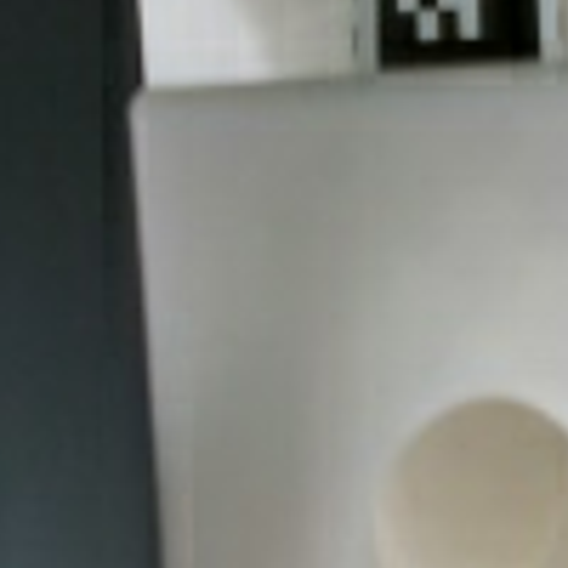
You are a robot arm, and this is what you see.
Operator: How far off is the spot at pixel x=48, y=224 from whoever took this picture in m?
Robot: roughly 0.145 meters
Operator: Can you tell how far the spot at pixel x=116, y=366 is from the camera in m?
Robot: roughly 0.146 meters
Operator: the depth at the spot at pixel x=139, y=383 in m?
Robot: roughly 0.146 meters
Operator: Find the distance between the spot at pixel x=53, y=337 and the camera. Give it in m.
Robot: roughly 0.147 meters
Operator: Along the viewing direction, how far away is the spot at pixel x=19, y=457 in m?
Robot: roughly 0.151 meters
Operator: How far is the spot at pixel x=269, y=519 from me, looking through this camera in m?
Robot: roughly 0.068 meters
Operator: Guess how far the spot at pixel x=252, y=201 is from the lens. Give it in m.
Robot: roughly 0.065 meters
